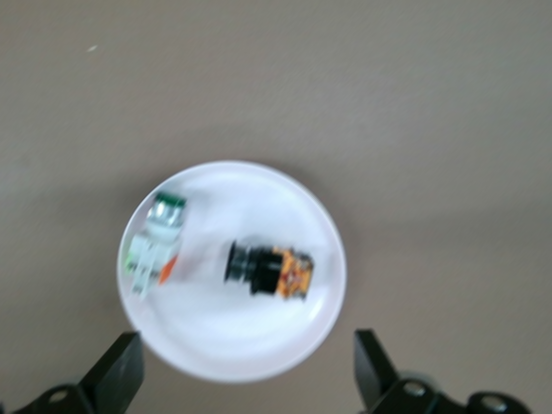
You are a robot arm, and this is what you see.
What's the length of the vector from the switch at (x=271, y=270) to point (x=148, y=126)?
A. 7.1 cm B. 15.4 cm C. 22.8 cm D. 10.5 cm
B
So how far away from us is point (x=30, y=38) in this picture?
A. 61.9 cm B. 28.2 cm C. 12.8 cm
B
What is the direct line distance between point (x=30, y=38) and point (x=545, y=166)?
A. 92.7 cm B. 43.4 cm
B
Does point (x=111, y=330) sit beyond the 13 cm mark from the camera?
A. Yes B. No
A
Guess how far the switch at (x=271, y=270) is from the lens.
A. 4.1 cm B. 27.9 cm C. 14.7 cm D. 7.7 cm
B
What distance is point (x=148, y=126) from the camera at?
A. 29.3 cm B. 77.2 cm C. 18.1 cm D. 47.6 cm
A
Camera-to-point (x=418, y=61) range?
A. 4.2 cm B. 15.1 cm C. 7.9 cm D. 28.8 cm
D
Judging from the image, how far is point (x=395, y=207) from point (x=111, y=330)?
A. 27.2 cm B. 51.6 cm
A
